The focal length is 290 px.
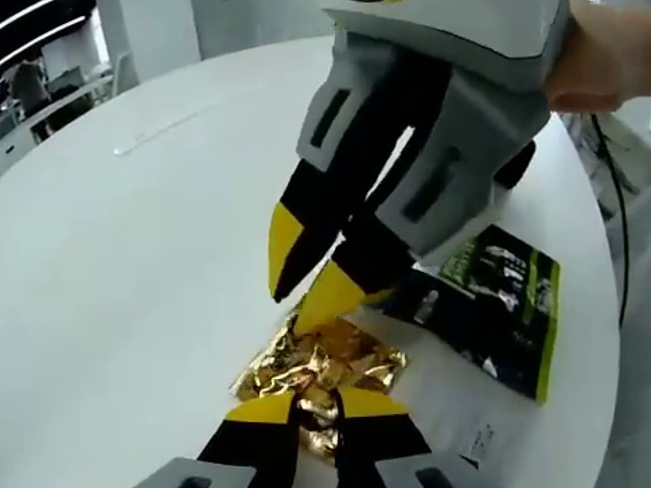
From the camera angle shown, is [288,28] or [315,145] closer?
[315,145]

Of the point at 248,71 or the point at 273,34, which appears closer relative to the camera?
the point at 248,71

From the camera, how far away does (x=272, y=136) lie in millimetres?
300

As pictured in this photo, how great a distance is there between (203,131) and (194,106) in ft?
0.461

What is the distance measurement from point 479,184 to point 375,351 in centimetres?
9.4

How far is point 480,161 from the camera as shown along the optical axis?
7.0cm

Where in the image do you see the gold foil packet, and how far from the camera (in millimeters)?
[324, 367], 127 millimeters

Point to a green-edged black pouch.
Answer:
[494, 308]

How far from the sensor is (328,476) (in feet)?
0.304

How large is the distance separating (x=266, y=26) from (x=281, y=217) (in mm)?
3182

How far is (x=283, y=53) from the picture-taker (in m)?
0.793

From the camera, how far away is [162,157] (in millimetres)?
283

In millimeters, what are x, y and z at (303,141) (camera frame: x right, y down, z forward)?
(-9, -43, 115)

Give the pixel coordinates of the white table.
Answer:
[104,288]

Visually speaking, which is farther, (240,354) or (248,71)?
(248,71)

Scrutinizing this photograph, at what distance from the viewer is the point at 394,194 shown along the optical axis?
0.090m

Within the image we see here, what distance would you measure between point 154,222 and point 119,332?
10.1 cm

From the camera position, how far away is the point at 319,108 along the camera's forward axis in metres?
0.109

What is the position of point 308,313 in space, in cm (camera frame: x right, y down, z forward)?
(-0.7, 2.9, 11.5)

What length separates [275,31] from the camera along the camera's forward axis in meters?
2.308
